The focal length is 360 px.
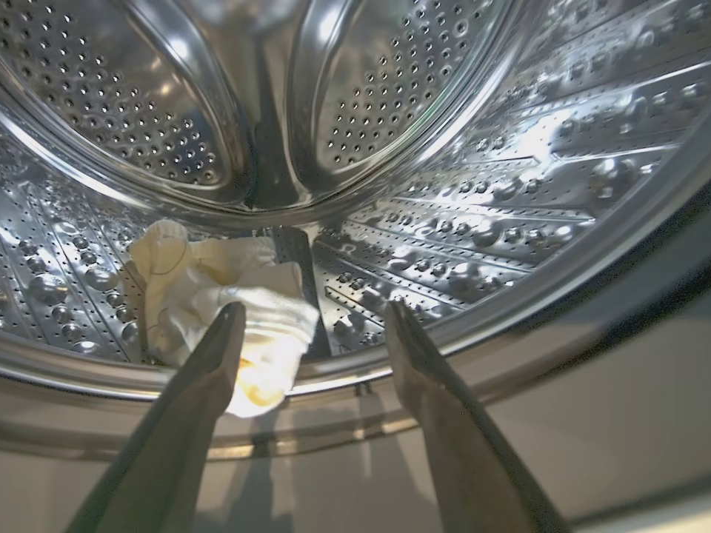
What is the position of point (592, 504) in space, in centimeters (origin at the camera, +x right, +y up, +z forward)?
(6.7, -6.8, 10.8)

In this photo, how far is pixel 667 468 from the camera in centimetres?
9.9

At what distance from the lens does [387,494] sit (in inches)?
5.65

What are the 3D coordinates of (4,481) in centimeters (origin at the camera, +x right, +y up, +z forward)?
(-13.3, -8.3, 12.0)

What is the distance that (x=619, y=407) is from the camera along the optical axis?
0.111 meters

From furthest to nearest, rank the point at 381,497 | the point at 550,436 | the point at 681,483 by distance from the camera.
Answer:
the point at 381,497, the point at 550,436, the point at 681,483

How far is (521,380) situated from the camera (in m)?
0.133

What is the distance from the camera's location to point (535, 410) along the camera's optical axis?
127mm

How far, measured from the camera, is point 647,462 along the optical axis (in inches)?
4.03

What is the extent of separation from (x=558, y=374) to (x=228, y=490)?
138mm

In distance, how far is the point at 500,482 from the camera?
0.058 meters

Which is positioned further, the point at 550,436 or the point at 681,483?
the point at 550,436

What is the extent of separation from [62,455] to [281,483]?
0.305 feet

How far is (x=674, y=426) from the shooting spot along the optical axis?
0.100m

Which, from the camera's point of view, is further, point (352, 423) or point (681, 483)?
point (352, 423)

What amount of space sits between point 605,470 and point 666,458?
0.016 metres

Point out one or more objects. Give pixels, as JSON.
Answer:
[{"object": "steel drum", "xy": [509, 171]}, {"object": "smaller pale cloth", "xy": [198, 289]}]

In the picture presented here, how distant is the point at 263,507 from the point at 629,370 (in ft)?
0.468
